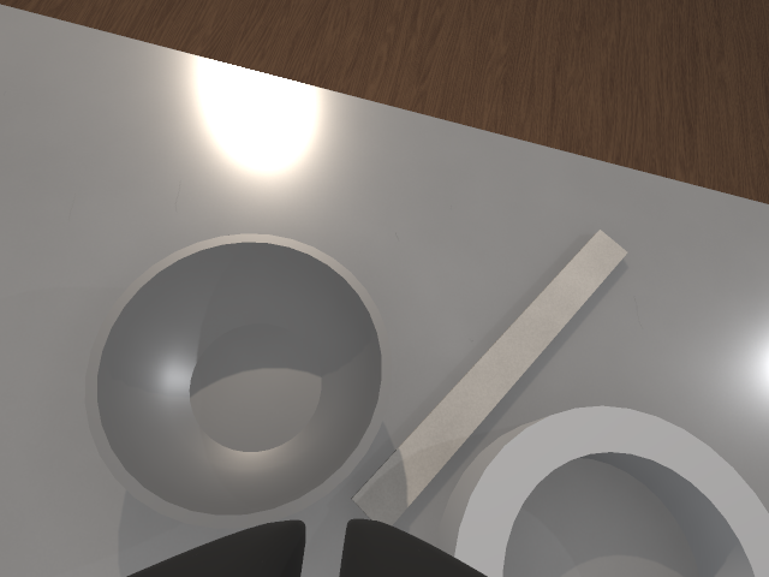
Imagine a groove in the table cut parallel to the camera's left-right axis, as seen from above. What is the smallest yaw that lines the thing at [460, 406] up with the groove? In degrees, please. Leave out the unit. 46
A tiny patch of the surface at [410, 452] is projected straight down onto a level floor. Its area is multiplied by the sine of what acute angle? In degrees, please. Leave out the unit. 90
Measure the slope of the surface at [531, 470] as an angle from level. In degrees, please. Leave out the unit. 0
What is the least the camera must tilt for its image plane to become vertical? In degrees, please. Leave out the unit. 66
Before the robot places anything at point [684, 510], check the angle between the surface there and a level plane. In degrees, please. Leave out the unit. 90
